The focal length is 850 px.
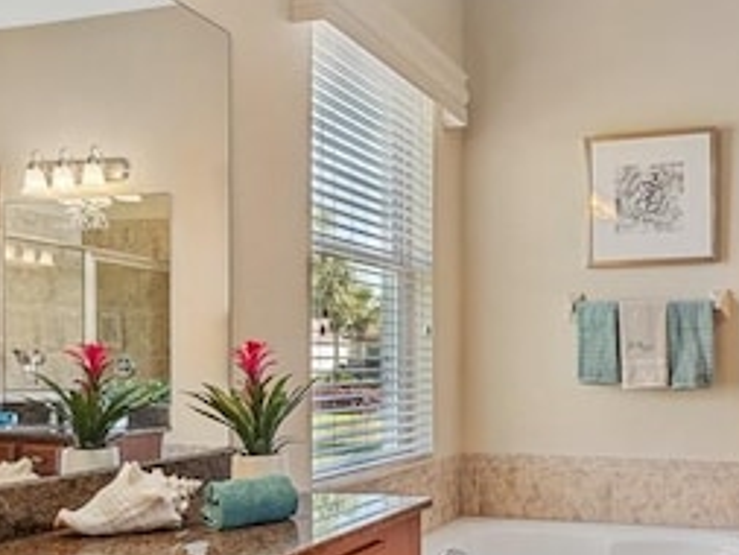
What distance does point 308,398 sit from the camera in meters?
2.45

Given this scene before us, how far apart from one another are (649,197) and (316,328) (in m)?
1.42

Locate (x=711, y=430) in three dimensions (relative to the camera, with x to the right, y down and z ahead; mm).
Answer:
(1285, 576, 2985)

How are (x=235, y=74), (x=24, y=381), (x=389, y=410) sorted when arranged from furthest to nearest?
(x=389, y=410)
(x=235, y=74)
(x=24, y=381)

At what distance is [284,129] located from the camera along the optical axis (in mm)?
2411

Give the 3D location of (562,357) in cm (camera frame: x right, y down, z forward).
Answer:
(77, 32, 327)

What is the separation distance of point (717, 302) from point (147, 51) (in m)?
2.09

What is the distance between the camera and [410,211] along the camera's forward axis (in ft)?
10.5

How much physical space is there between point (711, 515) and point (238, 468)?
1.92 m

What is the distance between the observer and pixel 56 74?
1779 millimetres

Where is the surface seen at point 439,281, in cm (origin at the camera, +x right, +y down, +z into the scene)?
(29, 2, 334)

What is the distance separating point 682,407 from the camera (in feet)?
9.99

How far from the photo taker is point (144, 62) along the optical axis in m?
1.97

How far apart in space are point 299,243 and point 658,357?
143cm

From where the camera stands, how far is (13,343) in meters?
1.67

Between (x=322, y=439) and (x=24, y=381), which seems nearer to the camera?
(x=24, y=381)

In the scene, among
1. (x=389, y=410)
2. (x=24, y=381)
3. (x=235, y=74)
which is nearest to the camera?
(x=24, y=381)

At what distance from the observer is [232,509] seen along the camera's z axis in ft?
5.38

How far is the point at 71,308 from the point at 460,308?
1929mm

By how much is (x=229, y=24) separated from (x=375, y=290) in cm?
105

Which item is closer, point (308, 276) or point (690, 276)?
point (308, 276)

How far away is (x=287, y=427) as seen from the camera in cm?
234
